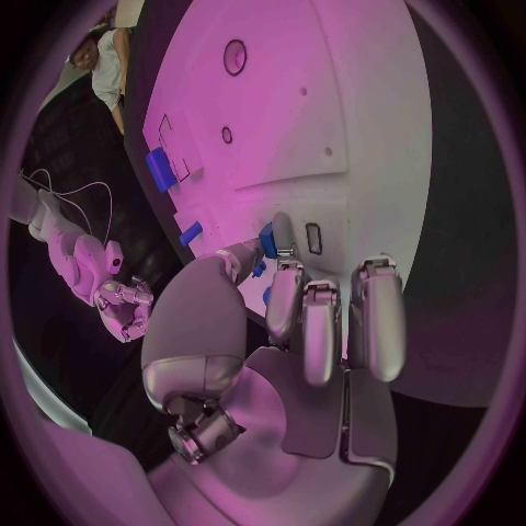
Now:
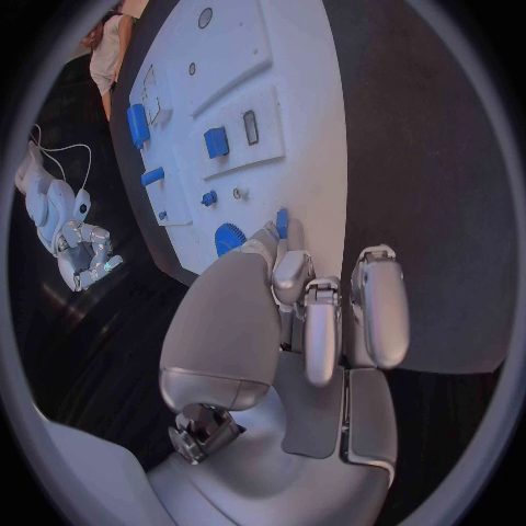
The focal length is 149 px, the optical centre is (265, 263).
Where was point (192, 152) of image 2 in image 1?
[236, 223]
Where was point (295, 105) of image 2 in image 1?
[366, 231]
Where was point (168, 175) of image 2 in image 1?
[208, 234]
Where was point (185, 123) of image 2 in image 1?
[225, 191]
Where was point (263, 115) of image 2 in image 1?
[330, 235]
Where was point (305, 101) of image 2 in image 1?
[378, 231]
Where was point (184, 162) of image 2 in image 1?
[227, 226]
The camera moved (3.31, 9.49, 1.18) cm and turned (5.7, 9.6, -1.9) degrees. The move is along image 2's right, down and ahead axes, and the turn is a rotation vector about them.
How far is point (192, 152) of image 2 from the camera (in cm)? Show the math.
Match in image 1: (236, 223)
Lens distortion: too large to triangulate
Depth by eye ≈ 16.5 cm
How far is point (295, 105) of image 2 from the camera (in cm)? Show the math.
Match in image 1: (366, 231)
Lens distortion: too large to triangulate
Depth by eye ≈ 9.2 cm
